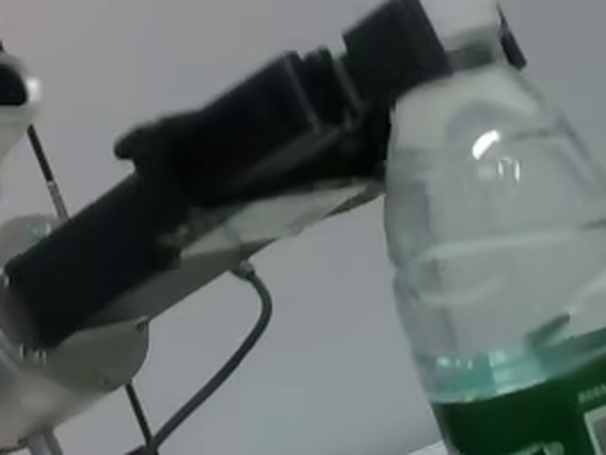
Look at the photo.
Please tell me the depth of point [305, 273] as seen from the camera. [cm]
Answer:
79.5 centimeters
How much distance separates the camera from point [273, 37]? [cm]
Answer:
77.9 centimeters
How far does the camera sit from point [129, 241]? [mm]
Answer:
363 millimeters
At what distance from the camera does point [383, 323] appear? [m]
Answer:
0.808 meters
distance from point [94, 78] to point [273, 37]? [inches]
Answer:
3.9 inches
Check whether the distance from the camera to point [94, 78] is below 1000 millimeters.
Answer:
Yes
